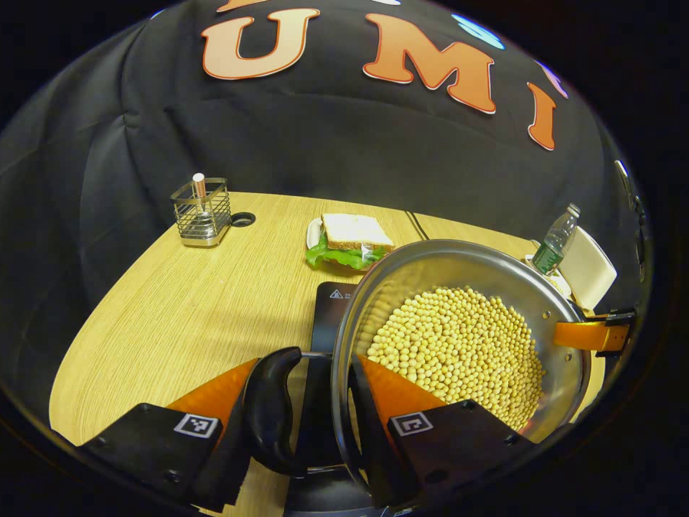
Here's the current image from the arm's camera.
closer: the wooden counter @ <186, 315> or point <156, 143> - the wooden counter @ <186, 315>
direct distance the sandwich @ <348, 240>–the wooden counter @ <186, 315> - 250 mm
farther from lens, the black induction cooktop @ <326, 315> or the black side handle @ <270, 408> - the black induction cooktop
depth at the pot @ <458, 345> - 185 mm
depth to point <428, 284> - 221 mm
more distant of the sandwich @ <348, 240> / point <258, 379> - the sandwich @ <348, 240>
